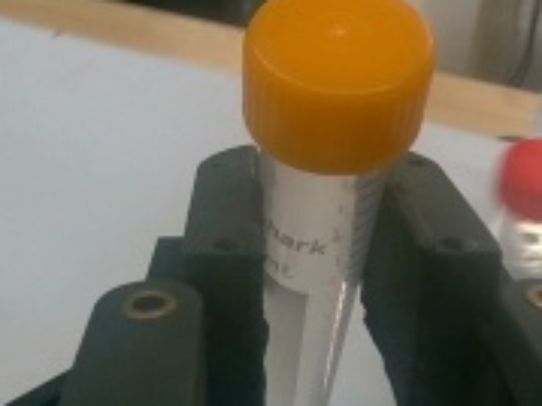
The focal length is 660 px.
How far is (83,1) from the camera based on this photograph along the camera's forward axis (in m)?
0.602

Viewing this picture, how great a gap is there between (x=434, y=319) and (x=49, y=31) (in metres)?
0.496

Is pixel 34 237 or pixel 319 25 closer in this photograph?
pixel 319 25

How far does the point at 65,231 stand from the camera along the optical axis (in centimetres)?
33.8

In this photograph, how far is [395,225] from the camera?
0.271 ft

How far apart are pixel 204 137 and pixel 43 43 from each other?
0.180m

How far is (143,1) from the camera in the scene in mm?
1547

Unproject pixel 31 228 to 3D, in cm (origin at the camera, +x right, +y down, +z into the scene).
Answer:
(-12.4, 1.3, 34.1)

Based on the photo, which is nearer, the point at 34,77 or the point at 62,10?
the point at 34,77

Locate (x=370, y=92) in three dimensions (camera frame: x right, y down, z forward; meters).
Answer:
(0.009, -0.010, 0.059)

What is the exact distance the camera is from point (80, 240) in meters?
0.334

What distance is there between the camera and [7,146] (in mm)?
395

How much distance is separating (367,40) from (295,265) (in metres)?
0.033

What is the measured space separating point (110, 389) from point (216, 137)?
0.348 metres

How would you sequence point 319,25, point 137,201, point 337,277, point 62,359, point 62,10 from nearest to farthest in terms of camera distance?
point 319,25 < point 337,277 < point 62,359 < point 137,201 < point 62,10

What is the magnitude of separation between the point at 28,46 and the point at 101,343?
476 mm

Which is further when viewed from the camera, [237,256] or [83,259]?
[83,259]

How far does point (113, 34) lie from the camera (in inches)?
21.61

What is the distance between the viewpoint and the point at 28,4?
594mm

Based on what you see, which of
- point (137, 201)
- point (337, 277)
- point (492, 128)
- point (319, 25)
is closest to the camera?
point (319, 25)

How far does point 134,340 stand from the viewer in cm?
6.6

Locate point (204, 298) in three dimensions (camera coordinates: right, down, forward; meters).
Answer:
(-0.008, 0.011, 0.076)

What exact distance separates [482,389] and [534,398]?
17 mm
